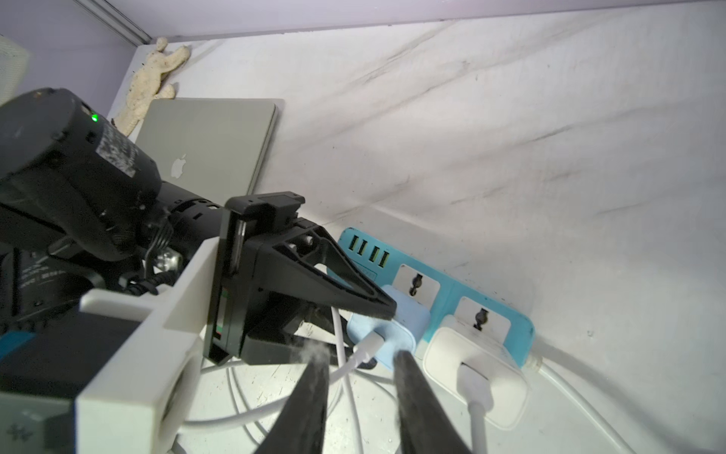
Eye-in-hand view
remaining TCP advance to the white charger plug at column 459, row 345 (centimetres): 3
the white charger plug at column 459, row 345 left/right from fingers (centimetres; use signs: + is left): -5
